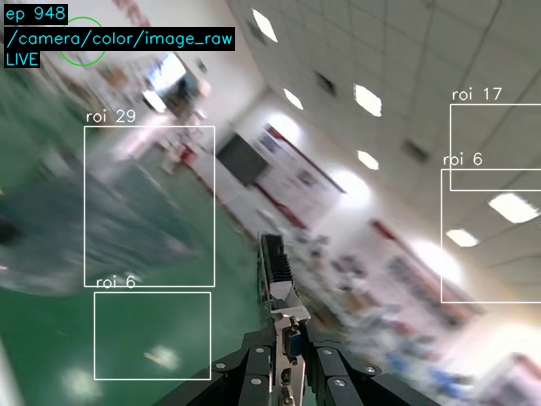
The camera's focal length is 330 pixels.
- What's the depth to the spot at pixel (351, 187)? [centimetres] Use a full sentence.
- The spot at pixel (351, 187) is at a depth of 731 cm.
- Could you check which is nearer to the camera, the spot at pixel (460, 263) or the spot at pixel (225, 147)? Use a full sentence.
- Between the spot at pixel (460, 263) and the spot at pixel (225, 147), the one closer to the camera is the spot at pixel (460, 263).
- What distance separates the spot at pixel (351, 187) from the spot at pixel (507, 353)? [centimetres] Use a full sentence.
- The distance from the spot at pixel (351, 187) to the spot at pixel (507, 353) is 415 cm.
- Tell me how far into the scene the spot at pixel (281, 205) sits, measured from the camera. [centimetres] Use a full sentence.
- The camera sees the spot at pixel (281, 205) at a depth of 715 cm.
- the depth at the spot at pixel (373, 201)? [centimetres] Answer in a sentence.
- The camera's distance to the spot at pixel (373, 201) comes out to 718 cm.
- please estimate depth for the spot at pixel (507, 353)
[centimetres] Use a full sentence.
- The camera sees the spot at pixel (507, 353) at a depth of 578 cm.
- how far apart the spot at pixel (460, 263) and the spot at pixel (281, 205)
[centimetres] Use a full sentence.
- The segment joining the spot at pixel (460, 263) and the spot at pixel (281, 205) has a length of 371 cm.
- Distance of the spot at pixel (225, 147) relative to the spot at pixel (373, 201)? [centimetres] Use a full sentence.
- The 3D distance between the spot at pixel (373, 201) and the spot at pixel (225, 147) comes to 350 cm.
